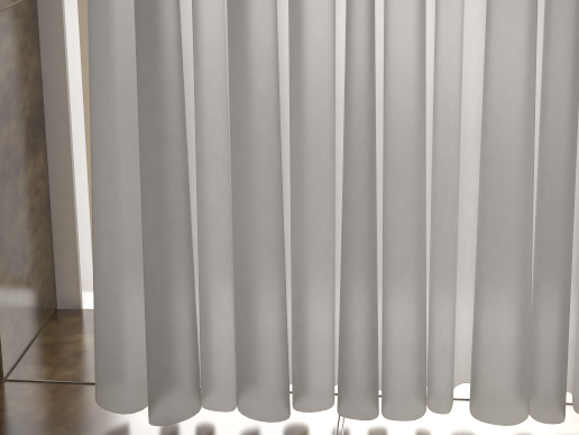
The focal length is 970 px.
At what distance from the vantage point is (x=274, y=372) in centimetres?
89

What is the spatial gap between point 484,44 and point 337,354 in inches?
12.7

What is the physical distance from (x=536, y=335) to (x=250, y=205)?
0.27 m

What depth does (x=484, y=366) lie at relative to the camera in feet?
2.88

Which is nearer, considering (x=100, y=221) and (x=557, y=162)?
(x=557, y=162)

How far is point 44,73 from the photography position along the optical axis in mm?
1039

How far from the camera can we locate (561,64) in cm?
76

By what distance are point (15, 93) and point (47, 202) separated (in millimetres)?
154

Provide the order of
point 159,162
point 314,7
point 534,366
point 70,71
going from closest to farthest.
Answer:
point 314,7 < point 159,162 < point 534,366 < point 70,71

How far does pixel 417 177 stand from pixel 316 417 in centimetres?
26

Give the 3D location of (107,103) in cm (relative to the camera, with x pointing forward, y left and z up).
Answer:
(82, 15, 9)

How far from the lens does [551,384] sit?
34.6 inches

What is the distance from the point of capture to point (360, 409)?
2.95 feet

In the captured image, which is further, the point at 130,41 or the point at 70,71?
the point at 70,71

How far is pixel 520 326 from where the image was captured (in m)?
0.85

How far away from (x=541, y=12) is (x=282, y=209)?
275mm

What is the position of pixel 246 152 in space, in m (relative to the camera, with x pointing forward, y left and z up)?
(0.82, 0.04, 0.05)

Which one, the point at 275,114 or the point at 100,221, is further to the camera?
the point at 100,221

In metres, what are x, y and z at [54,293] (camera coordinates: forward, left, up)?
(1.14, 0.26, -0.08)

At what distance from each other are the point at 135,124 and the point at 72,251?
0.32 m

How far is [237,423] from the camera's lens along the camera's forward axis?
3.12 feet

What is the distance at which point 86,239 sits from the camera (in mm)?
1141

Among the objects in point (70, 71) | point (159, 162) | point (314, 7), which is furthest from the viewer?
point (70, 71)
